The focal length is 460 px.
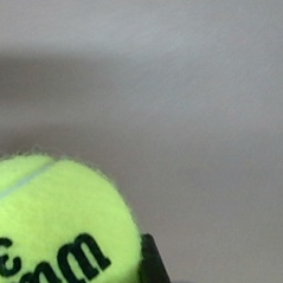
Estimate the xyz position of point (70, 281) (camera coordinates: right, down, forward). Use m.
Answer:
(-0.019, 0.037, 0.124)

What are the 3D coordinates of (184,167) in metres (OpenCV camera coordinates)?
(0.024, 0.015, 0.278)

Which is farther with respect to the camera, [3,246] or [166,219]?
[166,219]

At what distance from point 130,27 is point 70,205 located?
15.7 centimetres

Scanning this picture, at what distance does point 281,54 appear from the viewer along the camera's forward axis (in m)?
0.277

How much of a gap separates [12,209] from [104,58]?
0.502 ft

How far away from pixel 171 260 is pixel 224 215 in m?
0.041

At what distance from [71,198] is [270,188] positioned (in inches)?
7.18

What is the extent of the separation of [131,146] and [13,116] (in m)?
0.071

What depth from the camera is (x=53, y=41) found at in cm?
25.7

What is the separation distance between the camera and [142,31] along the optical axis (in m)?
0.263

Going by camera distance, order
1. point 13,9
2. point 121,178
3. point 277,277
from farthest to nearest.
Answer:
1. point 277,277
2. point 121,178
3. point 13,9

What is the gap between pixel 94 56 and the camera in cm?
26.1

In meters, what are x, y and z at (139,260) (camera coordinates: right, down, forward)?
(-0.001, 0.035, 0.142)

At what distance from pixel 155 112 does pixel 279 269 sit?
0.389 ft

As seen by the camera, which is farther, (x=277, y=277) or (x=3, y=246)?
(x=277, y=277)

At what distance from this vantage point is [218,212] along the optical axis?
11.22 inches

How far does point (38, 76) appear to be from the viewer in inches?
10.17

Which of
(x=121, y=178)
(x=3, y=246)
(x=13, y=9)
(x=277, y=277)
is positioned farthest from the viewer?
(x=277, y=277)

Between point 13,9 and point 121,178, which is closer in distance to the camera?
point 13,9

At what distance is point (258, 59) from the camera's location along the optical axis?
0.905 feet

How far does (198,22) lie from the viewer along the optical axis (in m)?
0.267

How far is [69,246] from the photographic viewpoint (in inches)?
4.91
